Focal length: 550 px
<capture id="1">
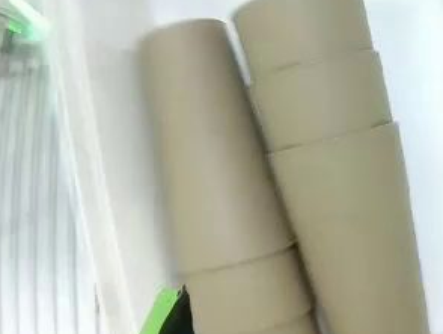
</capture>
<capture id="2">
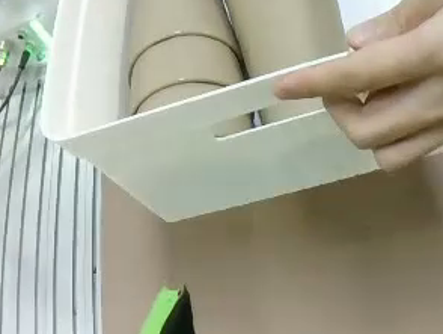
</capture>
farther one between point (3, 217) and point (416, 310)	point (3, 217)
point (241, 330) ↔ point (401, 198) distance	203 mm
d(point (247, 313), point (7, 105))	627 mm
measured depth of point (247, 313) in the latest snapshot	498 mm
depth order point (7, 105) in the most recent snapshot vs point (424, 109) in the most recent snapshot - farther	point (7, 105) in the most recent snapshot
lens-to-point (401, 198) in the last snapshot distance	517 mm
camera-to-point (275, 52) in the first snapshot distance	248 mm
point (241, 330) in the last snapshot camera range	492 mm
